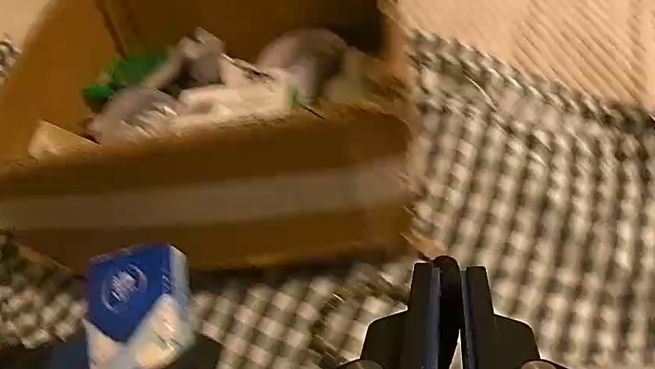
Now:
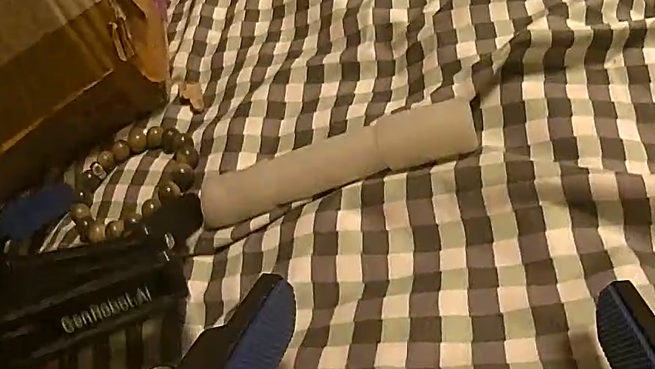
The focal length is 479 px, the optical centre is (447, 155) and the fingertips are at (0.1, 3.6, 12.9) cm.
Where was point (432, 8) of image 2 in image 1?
[649, 262]
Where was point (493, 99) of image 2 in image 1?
out of view
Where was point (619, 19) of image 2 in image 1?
out of view
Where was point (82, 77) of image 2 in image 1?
[355, 235]
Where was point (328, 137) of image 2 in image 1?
[557, 351]
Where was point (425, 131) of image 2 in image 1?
out of view
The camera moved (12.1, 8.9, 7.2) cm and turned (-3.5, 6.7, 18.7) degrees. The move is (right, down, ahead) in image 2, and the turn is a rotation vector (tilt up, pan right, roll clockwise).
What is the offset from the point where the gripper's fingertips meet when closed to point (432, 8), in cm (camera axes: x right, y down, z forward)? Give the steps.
Same point in image 1: (649, 262)
Lens distortion: too large to triangulate
Estimated depth ≈ 24.2 cm
Right of the camera ≈ -0.8 cm
Down from the camera ≈ -7.7 cm
From the fingertips = (right, down, depth) - fingertips = (-0.8, -7.7, 24.2) - (0.1, 3.6, 12.9) = (-0.9, -11.3, 11.3) cm
Would the fingertips close on that exact spot? no
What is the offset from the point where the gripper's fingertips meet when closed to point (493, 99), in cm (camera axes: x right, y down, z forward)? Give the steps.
Same point in image 1: out of view, so can't triangulate
Estimated depth ≈ 20.0 cm
Right of the camera = (x - centre x) × depth / focal length = (493 - 447) × 20.0 / 479 = 1.9 cm
Down from the camera = (y - centre y) × depth / focal length = (99 - 155) × 20.0 / 479 = -2.3 cm
From the fingertips = (right, down, depth) - fingertips = (1.9, -2.3, 20.0) - (0.1, 3.6, 12.9) = (1.8, -5.9, 7.1) cm
Would the fingertips close on that exact spot? no
